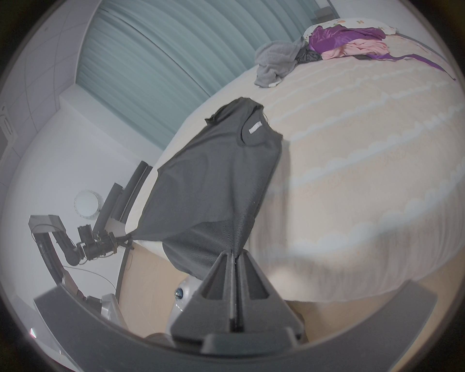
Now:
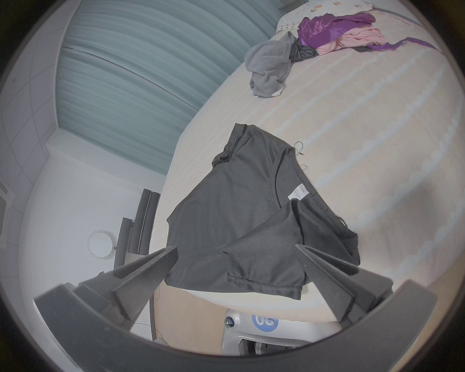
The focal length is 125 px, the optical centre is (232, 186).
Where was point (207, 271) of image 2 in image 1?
[166, 221]
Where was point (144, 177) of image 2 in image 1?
[144, 149]
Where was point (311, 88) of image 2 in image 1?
[301, 82]
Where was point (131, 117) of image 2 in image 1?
[146, 88]
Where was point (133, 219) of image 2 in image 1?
[123, 187]
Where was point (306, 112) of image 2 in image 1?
[288, 98]
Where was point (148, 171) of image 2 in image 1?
[149, 145]
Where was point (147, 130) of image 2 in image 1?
[158, 104]
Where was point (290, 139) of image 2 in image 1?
[267, 116]
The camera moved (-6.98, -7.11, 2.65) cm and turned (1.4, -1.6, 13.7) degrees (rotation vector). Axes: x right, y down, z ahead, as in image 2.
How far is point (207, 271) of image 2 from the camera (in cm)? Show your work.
Match in image 1: (166, 221)
Lens distortion: too large to triangulate
Estimated depth ~ 25.9 cm
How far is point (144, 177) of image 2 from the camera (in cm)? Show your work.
Match in image 1: (144, 149)
Lens distortion: too large to triangulate
Estimated depth ~ 216.5 cm
